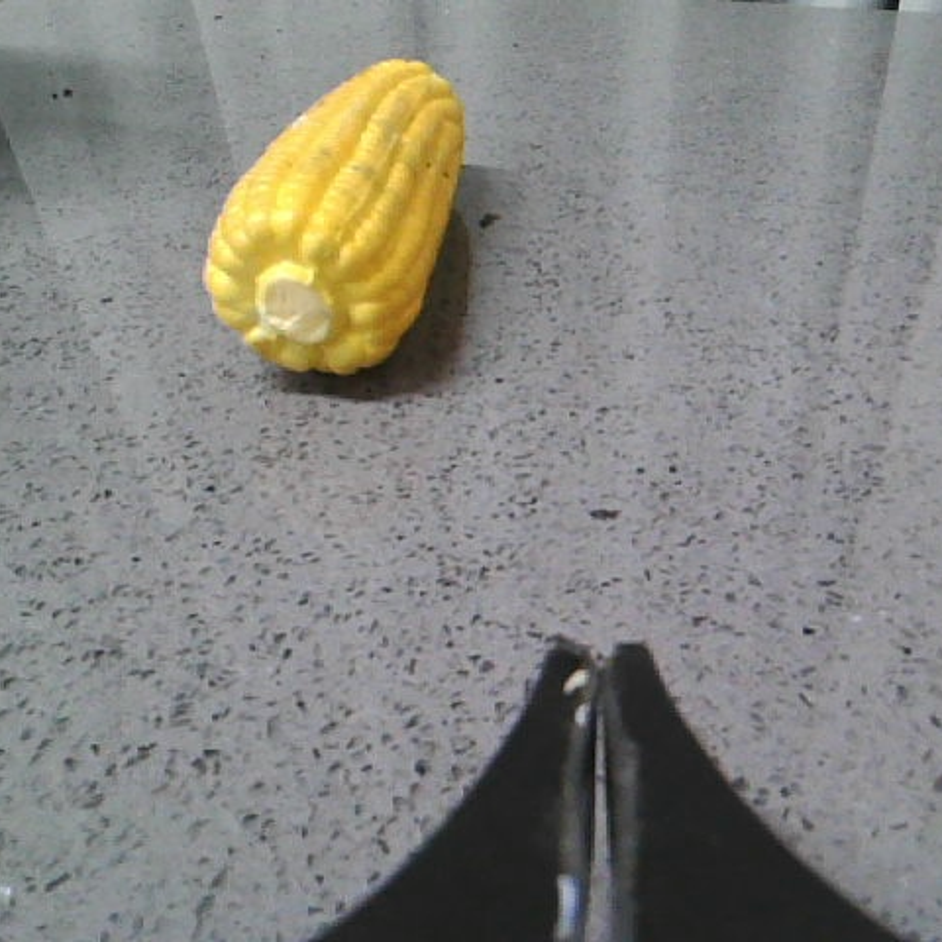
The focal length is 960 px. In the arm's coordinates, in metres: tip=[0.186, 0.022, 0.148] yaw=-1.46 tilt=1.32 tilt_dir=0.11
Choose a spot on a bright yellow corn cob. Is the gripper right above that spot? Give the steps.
Bright yellow corn cob: pixel (340, 214)
Going straight down, the gripper lands at: (602, 898)
Gap right in the picture ≈ -0.057 m
Gap up in the picture ≈ 0.133 m
Picture right, in the arm's axes = (cos(yaw), sin(yaw)) = (cos(-1.46), sin(-1.46)) = (0.111, -0.994)
Picture up, in the arm's axes = (-sin(yaw), cos(yaw)) = (0.994, 0.111)
Move = gap right × picture right + gap up × picture up = -0.057 × (0.111, -0.994) + 0.133 × (0.994, 0.111) = (0.126, 0.071) m
Target = tip + move = (0.186, 0.022) + (0.126, 0.071) = (0.312, 0.093) m
Distance to move = √(0.126² + 0.071²) = 0.145 m
Lined up (within 0.02 m)? 0.145 ≥ 0.02, so no
